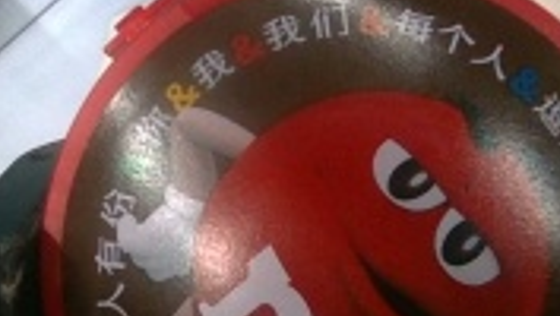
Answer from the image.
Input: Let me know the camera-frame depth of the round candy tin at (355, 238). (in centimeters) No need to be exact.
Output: 7
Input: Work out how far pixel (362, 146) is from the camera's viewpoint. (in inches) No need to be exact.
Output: 3
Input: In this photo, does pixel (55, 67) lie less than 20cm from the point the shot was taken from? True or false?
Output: False
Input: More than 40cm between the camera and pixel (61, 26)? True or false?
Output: False
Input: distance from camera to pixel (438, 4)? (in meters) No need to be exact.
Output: 0.07
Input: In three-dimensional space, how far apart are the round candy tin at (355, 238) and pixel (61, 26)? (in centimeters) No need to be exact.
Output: 22
